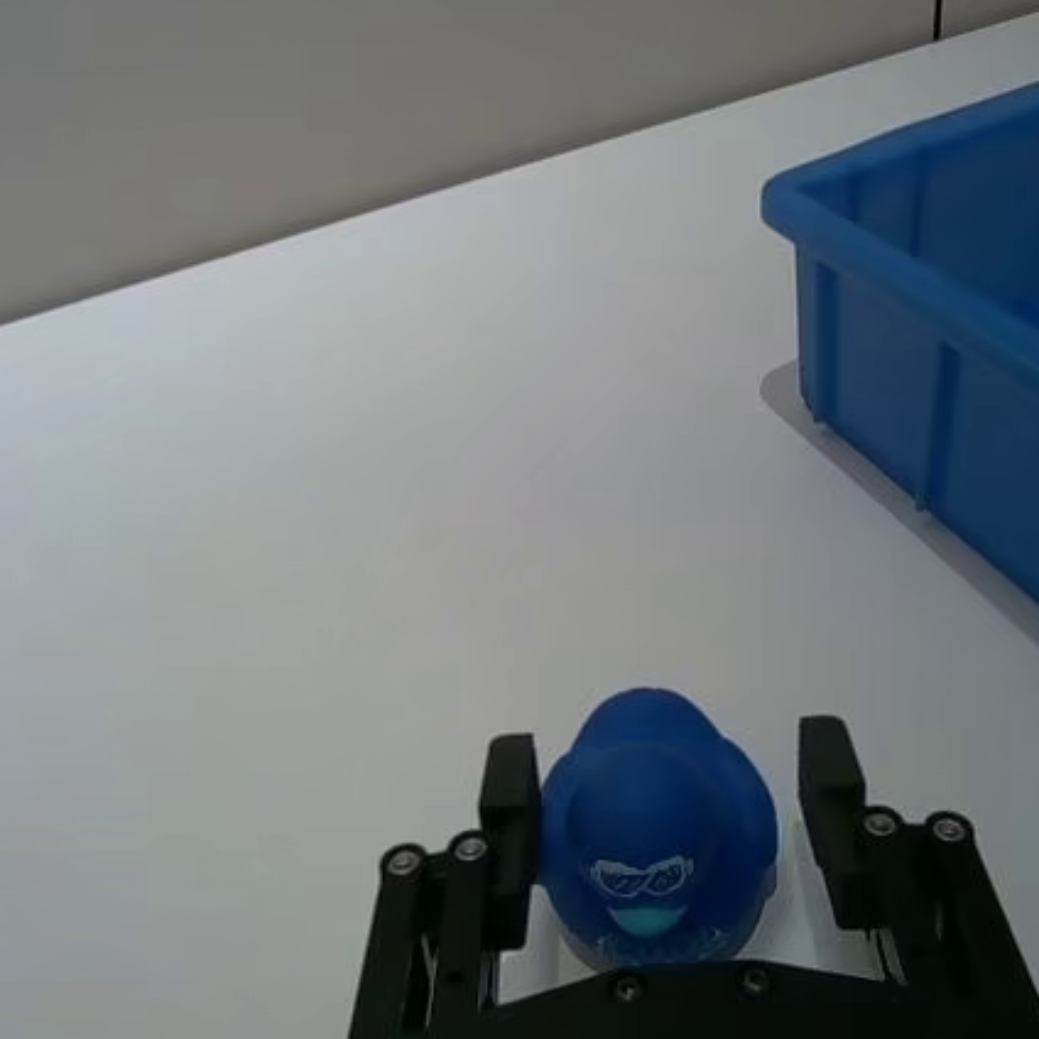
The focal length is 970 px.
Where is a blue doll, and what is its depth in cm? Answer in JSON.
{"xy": [657, 814], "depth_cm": 15.1}
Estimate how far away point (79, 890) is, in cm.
19.5
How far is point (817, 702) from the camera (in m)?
0.218
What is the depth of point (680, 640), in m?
0.235
